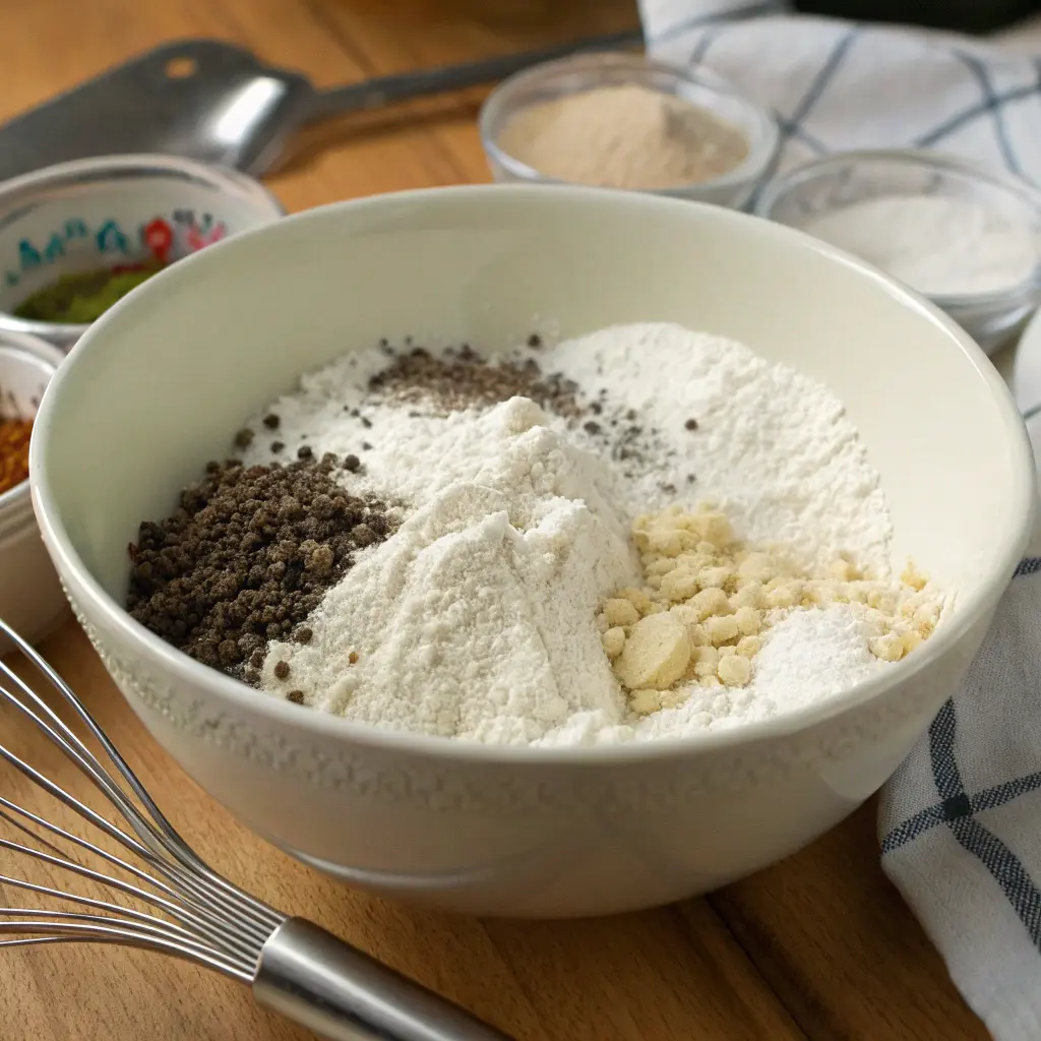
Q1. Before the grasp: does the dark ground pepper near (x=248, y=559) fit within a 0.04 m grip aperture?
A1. No

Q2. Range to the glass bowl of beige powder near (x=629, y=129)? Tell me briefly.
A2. Maybe 0.551 m.

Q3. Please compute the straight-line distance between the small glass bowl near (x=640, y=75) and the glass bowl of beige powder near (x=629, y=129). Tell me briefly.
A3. About 0.049 m.

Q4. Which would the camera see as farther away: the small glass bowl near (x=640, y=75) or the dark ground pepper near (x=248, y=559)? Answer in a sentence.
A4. The farther one is the small glass bowl.

